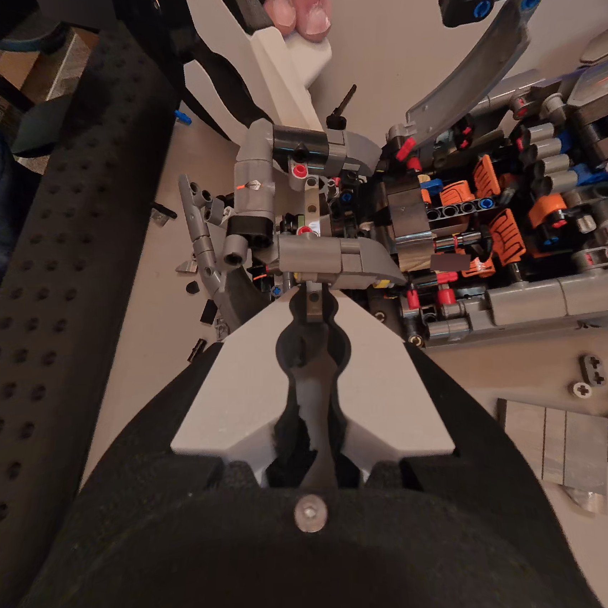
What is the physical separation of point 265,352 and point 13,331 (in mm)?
216

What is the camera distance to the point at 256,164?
114 millimetres

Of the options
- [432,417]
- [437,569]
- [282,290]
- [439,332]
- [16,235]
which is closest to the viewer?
[437,569]

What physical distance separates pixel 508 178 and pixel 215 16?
152 millimetres

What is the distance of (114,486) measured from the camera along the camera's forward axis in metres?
0.057

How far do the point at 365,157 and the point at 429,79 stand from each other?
0.135m

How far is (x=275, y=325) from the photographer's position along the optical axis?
103mm

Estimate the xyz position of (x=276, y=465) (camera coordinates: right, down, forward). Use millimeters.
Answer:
(-14, 89, 156)

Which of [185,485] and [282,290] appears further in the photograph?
[282,290]

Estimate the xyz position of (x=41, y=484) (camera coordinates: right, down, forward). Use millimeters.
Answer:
(-150, 104, 168)

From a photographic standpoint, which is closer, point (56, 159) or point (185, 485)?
point (185, 485)

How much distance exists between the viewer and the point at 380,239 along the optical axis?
0.140 metres

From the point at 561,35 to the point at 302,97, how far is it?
0.671 ft

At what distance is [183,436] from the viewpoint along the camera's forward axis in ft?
0.216

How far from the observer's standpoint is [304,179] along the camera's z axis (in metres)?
0.132

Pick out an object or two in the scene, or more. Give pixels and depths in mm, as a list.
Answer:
- lego car (453, 232): 142 mm

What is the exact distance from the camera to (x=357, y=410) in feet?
0.232

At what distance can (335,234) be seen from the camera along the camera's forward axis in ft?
0.513
